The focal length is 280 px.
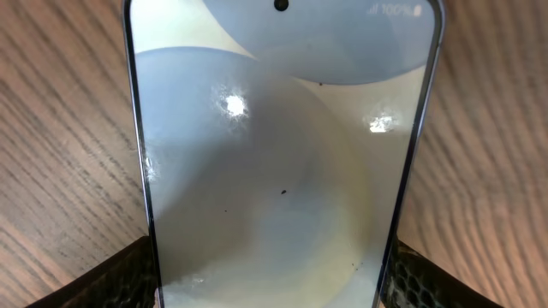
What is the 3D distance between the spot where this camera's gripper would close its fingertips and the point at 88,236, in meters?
0.071

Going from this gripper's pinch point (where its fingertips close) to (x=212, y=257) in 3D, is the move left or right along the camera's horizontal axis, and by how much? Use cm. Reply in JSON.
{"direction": "left", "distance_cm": 1.8}

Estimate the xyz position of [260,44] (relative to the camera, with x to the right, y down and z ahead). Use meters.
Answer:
(-0.003, -0.026, 0.067)

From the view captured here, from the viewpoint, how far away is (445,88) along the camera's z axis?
0.080m

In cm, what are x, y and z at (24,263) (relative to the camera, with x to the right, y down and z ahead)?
(-10.2, 4.4, 11.2)

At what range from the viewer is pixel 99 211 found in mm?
101

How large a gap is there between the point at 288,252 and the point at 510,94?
80mm

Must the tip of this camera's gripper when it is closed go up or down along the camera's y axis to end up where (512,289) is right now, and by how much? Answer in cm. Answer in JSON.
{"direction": "down", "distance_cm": 1.7}

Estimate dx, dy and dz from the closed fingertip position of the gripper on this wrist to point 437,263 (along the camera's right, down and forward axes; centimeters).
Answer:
(6.1, 0.6, 0.6)

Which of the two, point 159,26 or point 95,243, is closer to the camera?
point 159,26

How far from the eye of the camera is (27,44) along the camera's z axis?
3.21 inches

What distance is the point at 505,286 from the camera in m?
0.104

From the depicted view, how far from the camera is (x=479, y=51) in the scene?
76 mm

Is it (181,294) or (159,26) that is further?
(181,294)

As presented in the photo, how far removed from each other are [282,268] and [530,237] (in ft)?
0.287

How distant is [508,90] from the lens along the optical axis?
0.260ft

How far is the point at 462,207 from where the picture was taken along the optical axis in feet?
0.305

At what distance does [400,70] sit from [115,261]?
0.088 meters

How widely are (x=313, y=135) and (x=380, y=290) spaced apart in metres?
0.057

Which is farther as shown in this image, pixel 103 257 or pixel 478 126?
pixel 103 257

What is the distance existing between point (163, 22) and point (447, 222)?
4.19 inches

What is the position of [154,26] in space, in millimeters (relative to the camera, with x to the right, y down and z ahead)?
(-29, -31, 67)

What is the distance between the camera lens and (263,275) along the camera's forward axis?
0.290 feet

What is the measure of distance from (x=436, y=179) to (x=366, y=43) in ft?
0.172

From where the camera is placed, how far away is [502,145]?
85 millimetres
